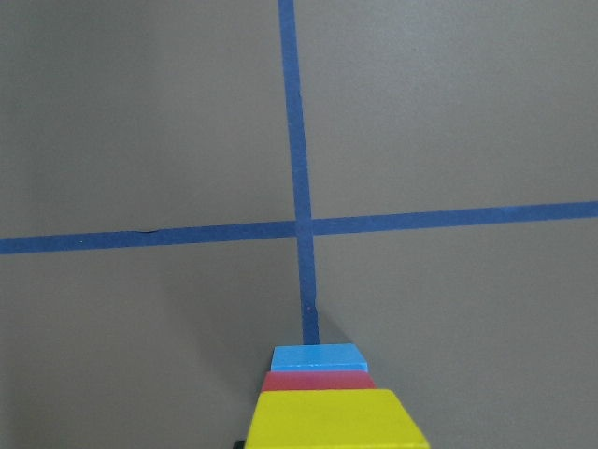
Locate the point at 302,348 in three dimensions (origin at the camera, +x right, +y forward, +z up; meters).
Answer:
(0.002, 0.253, -0.070)

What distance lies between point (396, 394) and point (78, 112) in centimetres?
26.0

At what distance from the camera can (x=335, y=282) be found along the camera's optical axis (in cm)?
26.4

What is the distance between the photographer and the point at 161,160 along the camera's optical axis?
0.268 metres

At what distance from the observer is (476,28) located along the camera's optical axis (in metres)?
0.271

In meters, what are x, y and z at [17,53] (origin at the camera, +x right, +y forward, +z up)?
(-0.177, 0.271, 0.109)

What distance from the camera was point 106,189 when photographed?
0.876 feet

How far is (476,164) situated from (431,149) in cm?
2.9

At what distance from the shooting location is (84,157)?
10.55 inches

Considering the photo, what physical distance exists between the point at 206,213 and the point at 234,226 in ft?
0.062

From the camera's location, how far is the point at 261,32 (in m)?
0.272

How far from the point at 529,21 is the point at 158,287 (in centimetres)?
28.3

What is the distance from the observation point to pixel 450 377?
10.28 inches

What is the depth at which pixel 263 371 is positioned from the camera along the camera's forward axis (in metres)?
0.262

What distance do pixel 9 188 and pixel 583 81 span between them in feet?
1.188

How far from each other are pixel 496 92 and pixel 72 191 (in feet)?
0.883

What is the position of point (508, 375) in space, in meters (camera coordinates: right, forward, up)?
(0.126, 0.261, -0.089)

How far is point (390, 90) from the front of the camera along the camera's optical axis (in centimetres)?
27.0
